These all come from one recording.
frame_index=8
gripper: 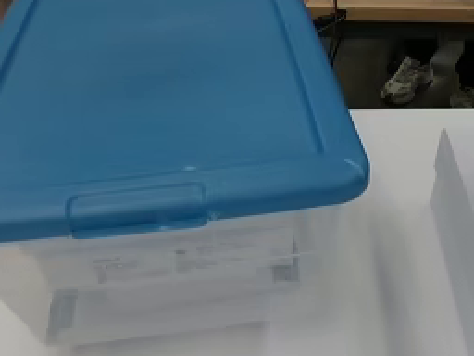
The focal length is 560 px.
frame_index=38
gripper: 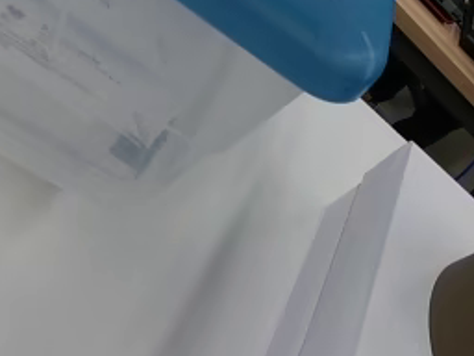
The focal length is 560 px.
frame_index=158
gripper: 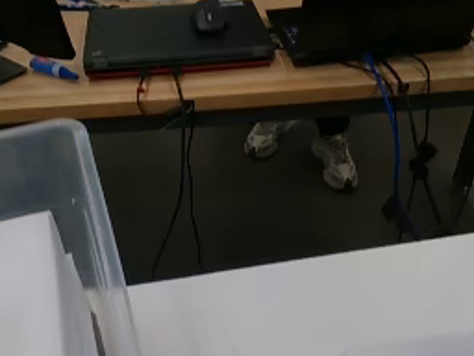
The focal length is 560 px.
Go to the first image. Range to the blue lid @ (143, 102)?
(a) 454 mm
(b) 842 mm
a
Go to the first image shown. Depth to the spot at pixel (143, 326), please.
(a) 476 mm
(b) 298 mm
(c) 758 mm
a
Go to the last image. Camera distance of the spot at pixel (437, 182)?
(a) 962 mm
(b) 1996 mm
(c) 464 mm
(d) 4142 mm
b
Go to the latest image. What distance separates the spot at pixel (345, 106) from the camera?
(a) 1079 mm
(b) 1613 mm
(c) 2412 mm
a
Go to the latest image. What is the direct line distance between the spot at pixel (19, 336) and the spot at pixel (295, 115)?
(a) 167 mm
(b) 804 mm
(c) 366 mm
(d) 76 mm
b
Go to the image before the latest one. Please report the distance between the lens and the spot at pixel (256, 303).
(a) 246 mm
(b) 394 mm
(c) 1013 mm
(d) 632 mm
b
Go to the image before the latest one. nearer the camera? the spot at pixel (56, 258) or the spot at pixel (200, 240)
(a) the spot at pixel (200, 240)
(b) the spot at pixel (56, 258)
b
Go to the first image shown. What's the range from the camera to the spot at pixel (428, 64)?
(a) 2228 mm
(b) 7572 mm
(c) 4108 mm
a
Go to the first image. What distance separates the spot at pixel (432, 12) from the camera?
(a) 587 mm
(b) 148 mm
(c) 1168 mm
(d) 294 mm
c
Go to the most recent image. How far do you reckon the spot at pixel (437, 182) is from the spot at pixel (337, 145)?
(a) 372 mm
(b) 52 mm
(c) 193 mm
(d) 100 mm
a
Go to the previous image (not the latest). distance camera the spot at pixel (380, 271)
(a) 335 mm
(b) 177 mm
a
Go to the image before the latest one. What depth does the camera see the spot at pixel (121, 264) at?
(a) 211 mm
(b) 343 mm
b
